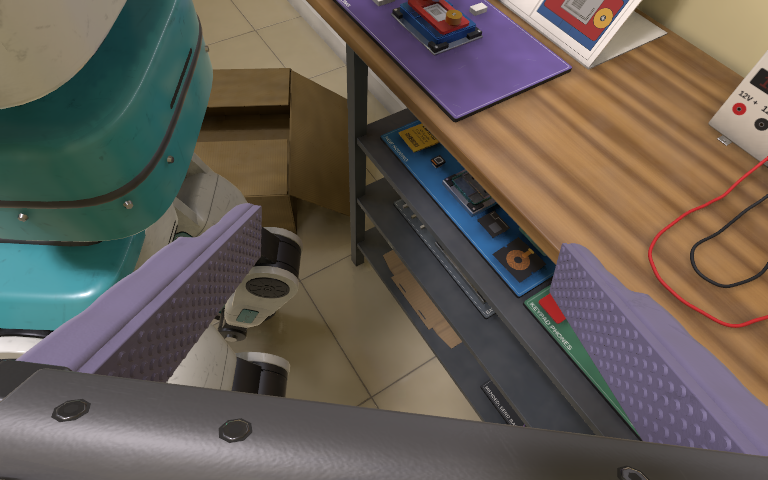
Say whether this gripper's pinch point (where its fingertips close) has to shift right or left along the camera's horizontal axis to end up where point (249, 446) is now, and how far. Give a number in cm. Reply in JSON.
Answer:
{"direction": "left", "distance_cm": 3.0}

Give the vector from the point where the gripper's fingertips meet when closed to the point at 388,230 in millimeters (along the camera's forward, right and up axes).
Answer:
(917, 0, 27)

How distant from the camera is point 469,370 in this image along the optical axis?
3.798ft

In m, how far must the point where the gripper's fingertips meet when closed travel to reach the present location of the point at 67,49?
0.224

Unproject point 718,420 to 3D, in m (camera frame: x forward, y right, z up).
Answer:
(0.102, 0.072, -0.039)

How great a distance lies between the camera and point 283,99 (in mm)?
1526

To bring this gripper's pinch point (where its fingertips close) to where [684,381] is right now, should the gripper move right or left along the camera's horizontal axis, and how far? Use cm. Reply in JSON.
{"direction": "right", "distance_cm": 6.2}

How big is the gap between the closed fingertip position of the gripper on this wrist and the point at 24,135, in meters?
0.289

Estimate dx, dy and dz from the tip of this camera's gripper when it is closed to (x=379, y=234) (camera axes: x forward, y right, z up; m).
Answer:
(1.156, -0.024, 0.020)

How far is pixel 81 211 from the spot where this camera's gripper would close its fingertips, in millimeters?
300

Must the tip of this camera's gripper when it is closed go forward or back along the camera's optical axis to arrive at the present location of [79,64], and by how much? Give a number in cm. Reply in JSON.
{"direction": "forward", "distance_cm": 6.7}

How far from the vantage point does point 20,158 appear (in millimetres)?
322

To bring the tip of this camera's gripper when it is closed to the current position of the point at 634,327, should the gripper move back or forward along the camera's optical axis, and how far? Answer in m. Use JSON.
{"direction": "back", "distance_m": 0.069}

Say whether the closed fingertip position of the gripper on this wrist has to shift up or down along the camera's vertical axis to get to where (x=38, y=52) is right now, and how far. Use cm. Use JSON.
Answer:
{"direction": "up", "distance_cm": 10.3}

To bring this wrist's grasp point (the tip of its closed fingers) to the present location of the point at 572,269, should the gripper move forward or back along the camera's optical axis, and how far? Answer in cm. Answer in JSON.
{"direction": "back", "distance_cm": 1.9}

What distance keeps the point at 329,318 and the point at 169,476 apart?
131.6 cm

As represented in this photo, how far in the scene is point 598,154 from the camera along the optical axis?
0.644m

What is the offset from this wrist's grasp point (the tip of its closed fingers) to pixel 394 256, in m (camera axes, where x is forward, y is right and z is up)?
(1.116, 0.019, -0.042)

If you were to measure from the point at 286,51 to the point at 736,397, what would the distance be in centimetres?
213.4

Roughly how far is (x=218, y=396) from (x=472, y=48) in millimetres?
766
